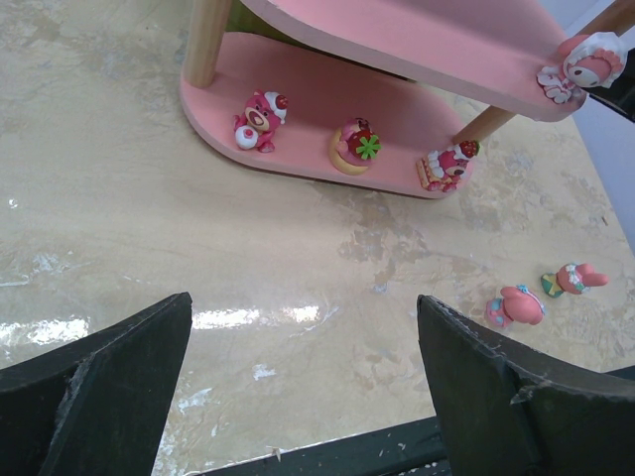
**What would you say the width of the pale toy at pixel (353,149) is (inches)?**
around 2.1 inches

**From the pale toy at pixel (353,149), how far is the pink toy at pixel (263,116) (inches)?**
around 3.9 inches

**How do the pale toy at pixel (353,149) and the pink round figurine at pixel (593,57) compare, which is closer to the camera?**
the pink round figurine

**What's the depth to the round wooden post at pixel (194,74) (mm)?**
around 380 millimeters

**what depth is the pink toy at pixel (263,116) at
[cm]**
around 36.2 centimeters

